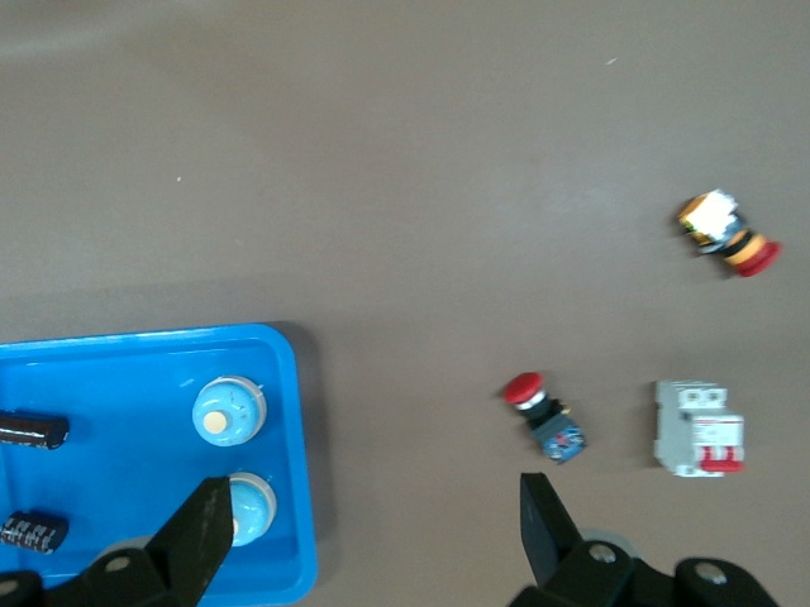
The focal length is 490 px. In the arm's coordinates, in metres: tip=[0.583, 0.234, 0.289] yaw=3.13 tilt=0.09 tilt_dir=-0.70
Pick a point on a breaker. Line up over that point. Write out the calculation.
Breaker: at (700, 430)
Where the gripper would land: (414, 350)
Error right in the image ≈ 0.231 m
Error up in the image ≈ -0.057 m
Image right, in the arm's axes = (cos(yaw), sin(yaw)) = (cos(3.13), sin(3.13)) = (-1.000, 0.012)
Image up, in the arm's axes = (-sin(yaw), cos(yaw)) = (-0.012, -1.000)
Move = error right × image right + error up × image up = 0.231 × (-1.000, 0.012) + (-0.057) × (-0.012, -1.000) = (-0.230, 0.060) m
Goal = tip + move = (0.583, 0.234) + (-0.230, 0.060) = (0.353, 0.294) m
Length of the move = √((-0.230)² + 0.060²) = 0.238 m
Lined up before moving (within 0.02 m)? 0.238 ≥ 0.02, so no
